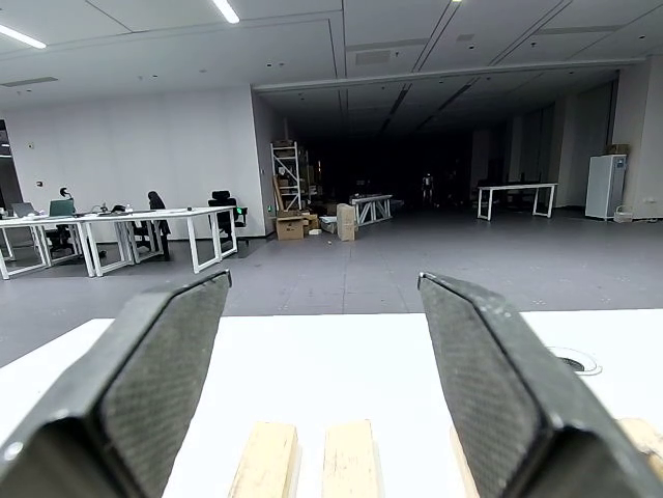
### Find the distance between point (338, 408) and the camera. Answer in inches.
11.5 inches.

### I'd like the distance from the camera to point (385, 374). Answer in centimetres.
33.9 centimetres.

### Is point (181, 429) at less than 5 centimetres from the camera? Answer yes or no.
No.

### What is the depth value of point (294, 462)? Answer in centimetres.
23.9 centimetres.

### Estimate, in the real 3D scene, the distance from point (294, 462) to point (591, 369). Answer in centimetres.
31.6 centimetres.

